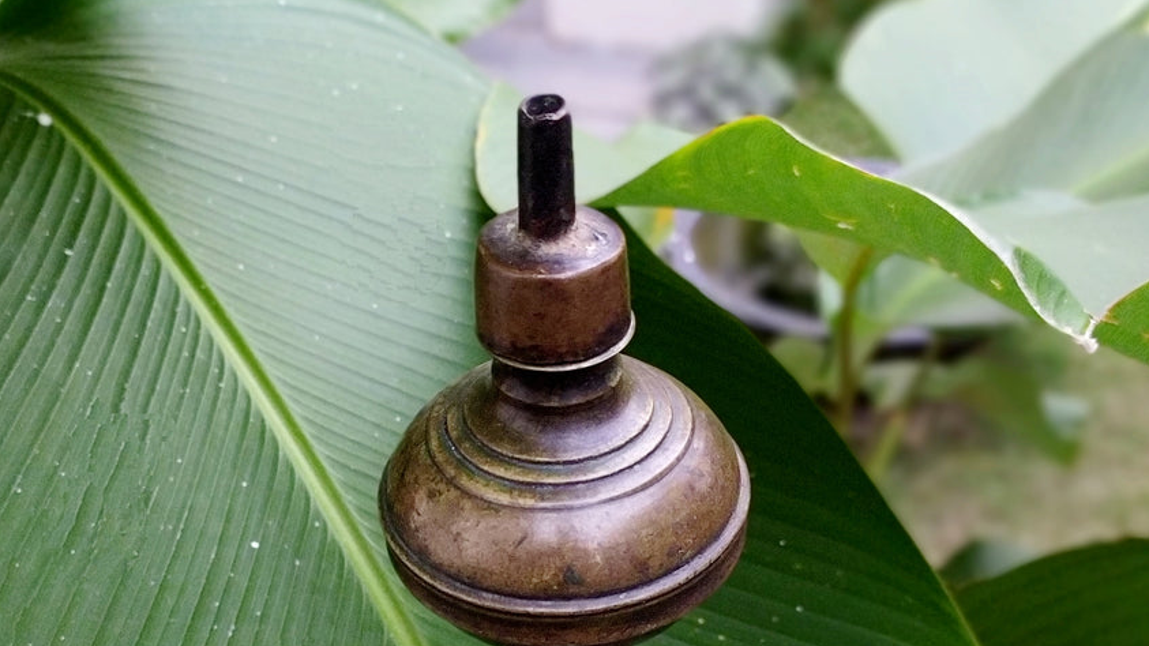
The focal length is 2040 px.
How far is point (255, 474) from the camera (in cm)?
47.9
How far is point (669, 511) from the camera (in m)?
0.355
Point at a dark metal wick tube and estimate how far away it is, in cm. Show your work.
Pixel: (544, 166)
Edge pixels: (543, 94), (547, 237)
Size in the image = √((547 - 543)² + (237 - 94)²) = 143 px
True size ≈ 2.4 cm
Depth = focal length × true size / size in the image = 2040 × 2.4 / 143 = 34.2 cm
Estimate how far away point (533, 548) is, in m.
0.351
